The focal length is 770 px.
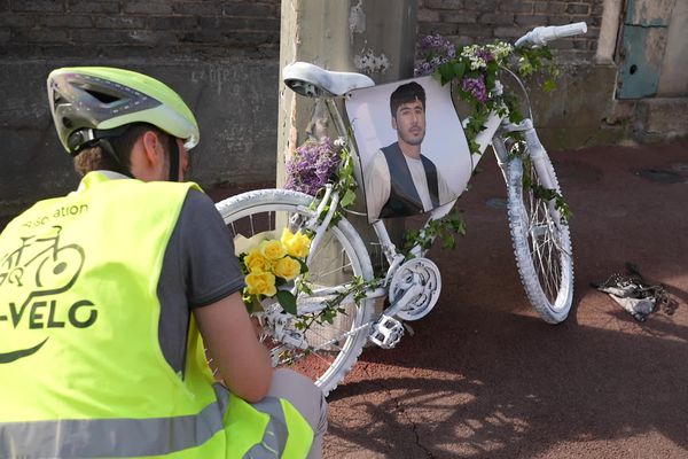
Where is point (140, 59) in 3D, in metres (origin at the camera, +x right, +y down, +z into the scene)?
(-1.40, -1.17, 5.34)

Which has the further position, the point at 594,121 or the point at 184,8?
the point at 594,121

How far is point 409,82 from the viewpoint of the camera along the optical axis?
10.3ft

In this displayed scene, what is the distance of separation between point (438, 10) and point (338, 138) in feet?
11.7

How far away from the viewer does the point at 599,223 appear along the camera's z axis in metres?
5.48

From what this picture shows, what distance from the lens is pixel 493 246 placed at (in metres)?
5.00

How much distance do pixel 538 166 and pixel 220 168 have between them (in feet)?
9.16

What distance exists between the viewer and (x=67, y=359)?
153 centimetres

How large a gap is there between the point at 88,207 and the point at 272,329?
4.32 feet

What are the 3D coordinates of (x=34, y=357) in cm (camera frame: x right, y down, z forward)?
(-62, 26, 155)

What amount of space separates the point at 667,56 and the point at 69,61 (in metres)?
5.63

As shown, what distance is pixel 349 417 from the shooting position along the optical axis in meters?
3.17

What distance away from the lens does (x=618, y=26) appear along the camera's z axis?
722 cm

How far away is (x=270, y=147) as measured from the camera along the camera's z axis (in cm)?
592

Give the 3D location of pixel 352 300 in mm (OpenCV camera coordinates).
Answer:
(35, 284, 3123)

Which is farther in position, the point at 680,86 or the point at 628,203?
the point at 680,86

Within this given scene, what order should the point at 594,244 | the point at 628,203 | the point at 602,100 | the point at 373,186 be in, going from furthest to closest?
1. the point at 602,100
2. the point at 628,203
3. the point at 594,244
4. the point at 373,186

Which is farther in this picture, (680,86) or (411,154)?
(680,86)

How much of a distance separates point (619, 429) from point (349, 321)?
3.86ft

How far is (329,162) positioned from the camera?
306cm

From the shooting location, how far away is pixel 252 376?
178 cm

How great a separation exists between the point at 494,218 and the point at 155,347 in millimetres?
4257

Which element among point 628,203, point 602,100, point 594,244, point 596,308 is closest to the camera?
point 596,308
